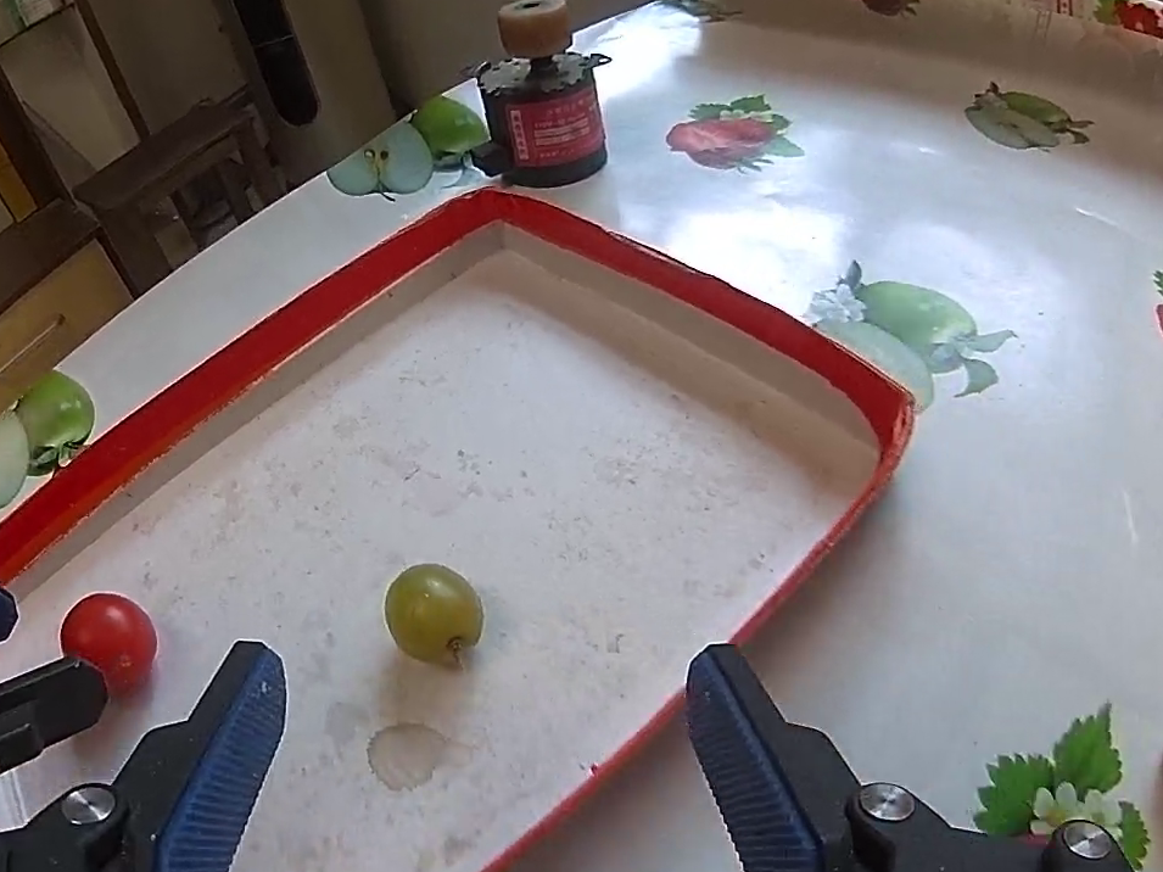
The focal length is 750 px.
the green fruit real width - 3cm
depth at the green fruit - 19cm
3D dist the tomato seen at (112, 642) to the green fruit seen at (434, 614) - 10cm
the tomato camera depth - 20cm
